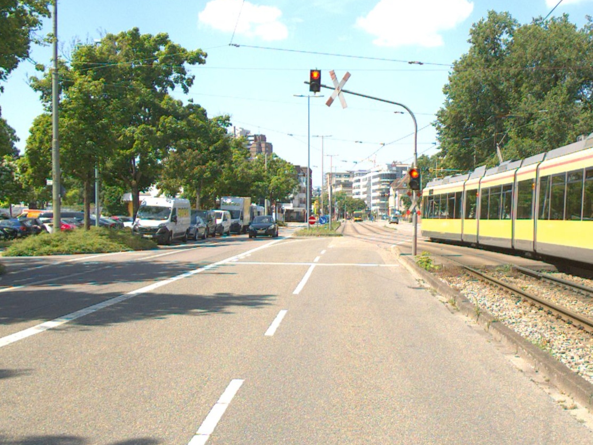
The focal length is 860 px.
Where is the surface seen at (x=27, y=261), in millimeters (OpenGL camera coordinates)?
(-9546, -1328, -31627)

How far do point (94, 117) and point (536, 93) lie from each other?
4039cm

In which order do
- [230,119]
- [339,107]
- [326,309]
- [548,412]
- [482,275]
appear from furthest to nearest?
[230,119], [339,107], [482,275], [326,309], [548,412]

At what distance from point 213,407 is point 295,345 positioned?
349cm

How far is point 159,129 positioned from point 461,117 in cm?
3288

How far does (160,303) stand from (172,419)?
850cm

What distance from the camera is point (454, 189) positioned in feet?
138

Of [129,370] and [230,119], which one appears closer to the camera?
[129,370]

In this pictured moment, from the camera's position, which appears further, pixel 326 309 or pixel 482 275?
pixel 482 275

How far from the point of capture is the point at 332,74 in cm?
3083

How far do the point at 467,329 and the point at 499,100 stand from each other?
6423cm

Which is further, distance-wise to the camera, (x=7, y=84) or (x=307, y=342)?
(x=7, y=84)

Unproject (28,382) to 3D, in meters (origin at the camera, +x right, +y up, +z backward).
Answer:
(-2.40, -1.37, -8.01)

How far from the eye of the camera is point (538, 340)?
1045 centimetres

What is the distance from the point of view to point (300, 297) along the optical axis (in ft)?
54.1

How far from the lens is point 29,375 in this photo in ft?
27.1

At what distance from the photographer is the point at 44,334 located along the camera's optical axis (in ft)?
36.6

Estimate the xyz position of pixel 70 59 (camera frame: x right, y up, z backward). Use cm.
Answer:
(-1111, 767, -4364)

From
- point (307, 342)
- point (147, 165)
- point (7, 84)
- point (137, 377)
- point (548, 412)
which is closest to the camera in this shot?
point (548, 412)

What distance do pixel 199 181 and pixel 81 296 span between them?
56.7 meters

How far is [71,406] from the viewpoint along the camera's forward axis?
6.96 metres

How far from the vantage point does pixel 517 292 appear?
17.0 metres

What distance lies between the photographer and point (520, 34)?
69.8 metres
